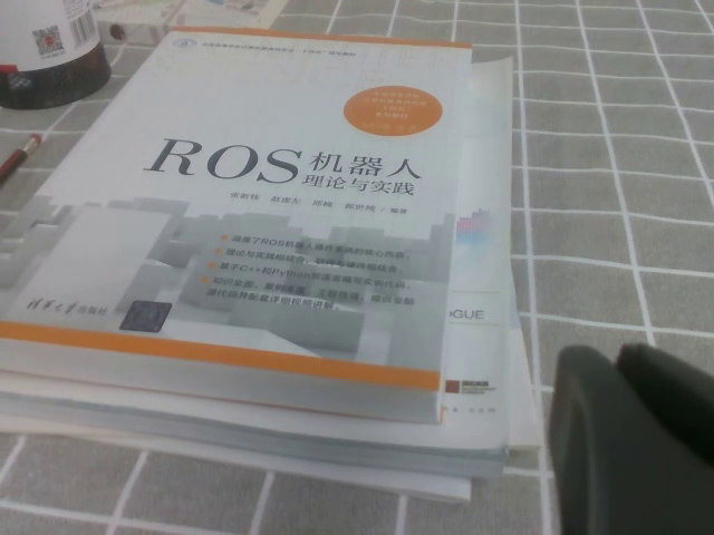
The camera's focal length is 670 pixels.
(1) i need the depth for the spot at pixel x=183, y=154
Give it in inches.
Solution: 12.8
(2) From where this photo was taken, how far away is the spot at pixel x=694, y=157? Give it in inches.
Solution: 15.3
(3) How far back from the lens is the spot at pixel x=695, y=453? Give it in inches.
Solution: 3.3
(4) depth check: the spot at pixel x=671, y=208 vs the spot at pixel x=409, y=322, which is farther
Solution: spot at pixel x=671, y=208
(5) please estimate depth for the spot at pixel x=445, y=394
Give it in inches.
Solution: 9.5
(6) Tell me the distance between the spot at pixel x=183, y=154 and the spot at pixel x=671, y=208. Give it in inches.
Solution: 9.8
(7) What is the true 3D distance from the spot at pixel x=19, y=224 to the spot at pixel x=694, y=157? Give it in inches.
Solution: 13.9
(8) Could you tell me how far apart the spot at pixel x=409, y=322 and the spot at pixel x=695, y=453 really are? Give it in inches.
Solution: 6.3
